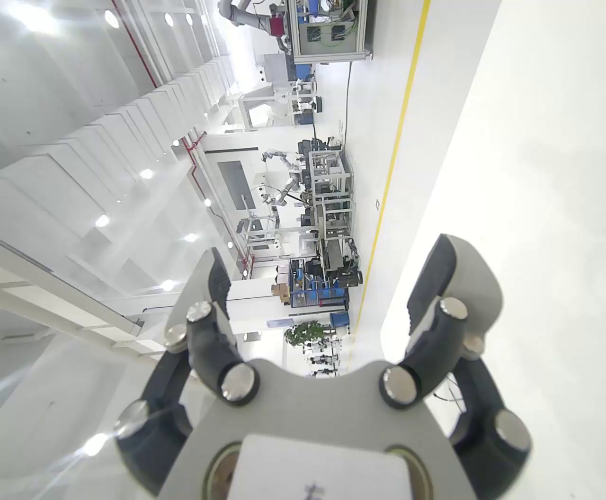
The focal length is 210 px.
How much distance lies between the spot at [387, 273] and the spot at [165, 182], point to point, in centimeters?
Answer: roughly 454 cm
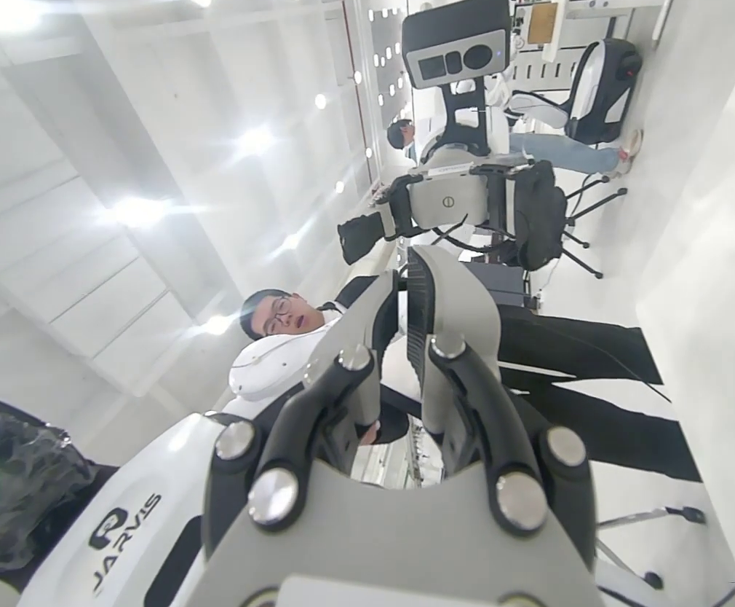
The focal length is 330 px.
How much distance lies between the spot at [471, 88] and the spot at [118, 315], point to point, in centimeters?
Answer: roughly 365 cm
